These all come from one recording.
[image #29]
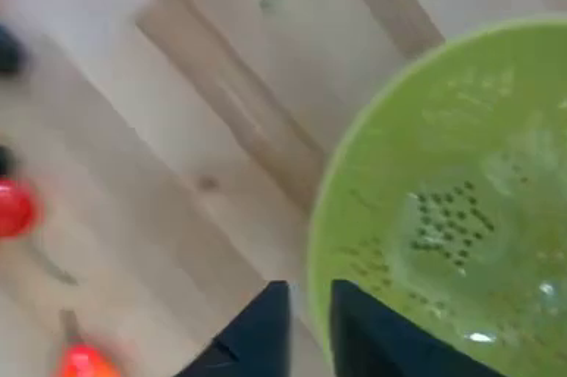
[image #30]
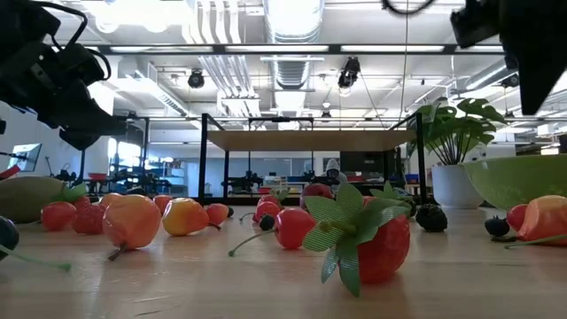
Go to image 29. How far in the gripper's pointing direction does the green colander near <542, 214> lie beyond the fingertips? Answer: 0.098m more.
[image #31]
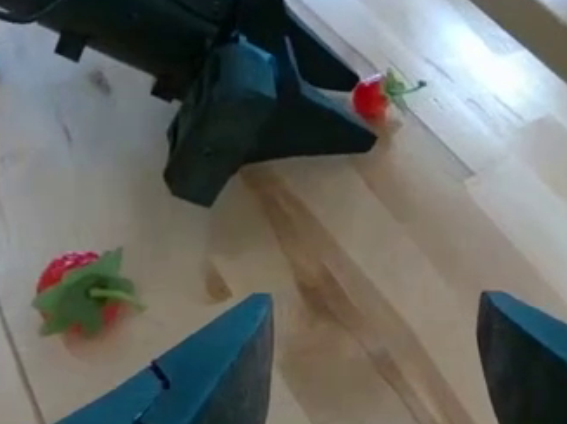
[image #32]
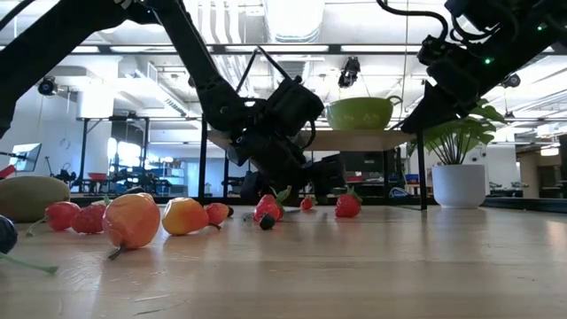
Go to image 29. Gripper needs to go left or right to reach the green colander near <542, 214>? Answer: I'm going with right.
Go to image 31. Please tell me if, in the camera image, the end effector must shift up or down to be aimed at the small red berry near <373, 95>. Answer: It has to go up to point at the small red berry near <373, 95>.
